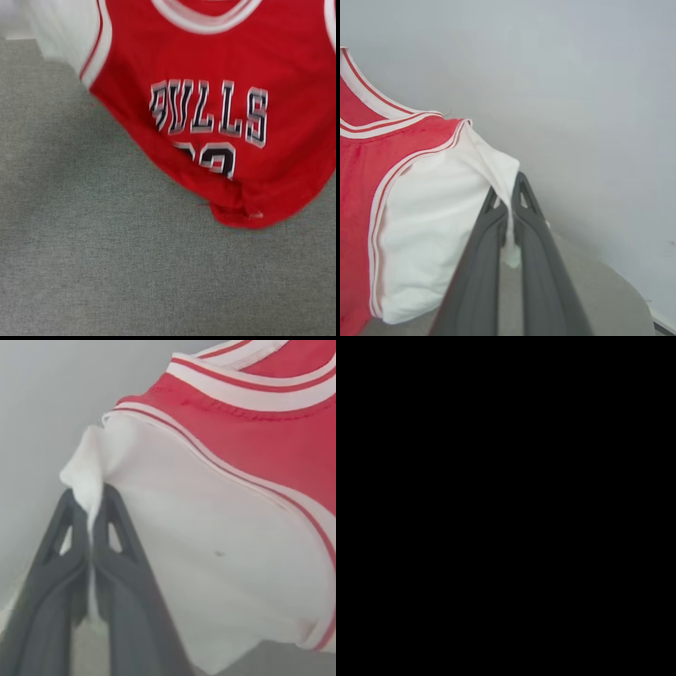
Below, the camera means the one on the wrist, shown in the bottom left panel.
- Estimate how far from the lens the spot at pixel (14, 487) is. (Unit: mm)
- Approximately 526 millimetres.
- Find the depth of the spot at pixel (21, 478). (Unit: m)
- Approximately 0.523 metres.
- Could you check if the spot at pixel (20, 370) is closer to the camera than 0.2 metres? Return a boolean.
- False
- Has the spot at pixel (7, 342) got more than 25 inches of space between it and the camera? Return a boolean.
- False
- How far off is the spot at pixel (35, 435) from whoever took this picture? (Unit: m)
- Approximately 0.494 metres.
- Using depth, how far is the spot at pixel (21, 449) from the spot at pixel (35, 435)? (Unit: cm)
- Approximately 2.4 centimetres.
